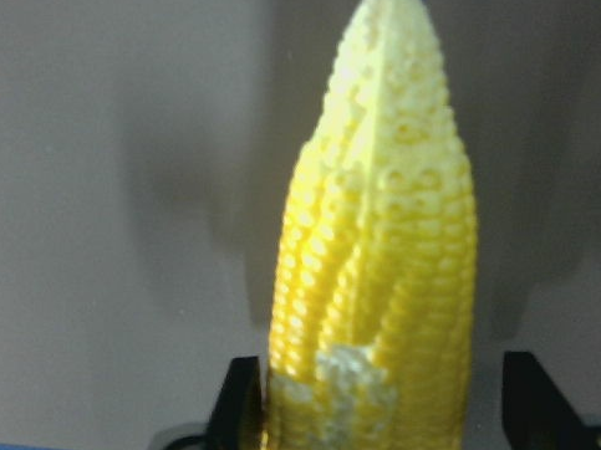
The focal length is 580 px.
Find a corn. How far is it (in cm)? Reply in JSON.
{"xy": [370, 339], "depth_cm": 11.6}
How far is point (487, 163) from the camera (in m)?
0.150
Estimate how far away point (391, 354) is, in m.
0.116
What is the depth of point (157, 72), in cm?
14.2
